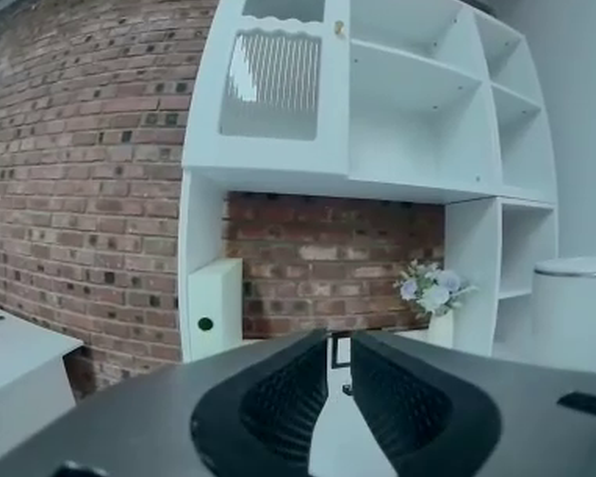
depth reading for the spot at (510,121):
589 mm
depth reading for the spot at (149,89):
711 mm
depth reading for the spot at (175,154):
730 mm
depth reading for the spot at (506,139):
628 mm
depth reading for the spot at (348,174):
424 mm
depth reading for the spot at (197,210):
482 mm
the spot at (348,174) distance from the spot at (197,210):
313 mm
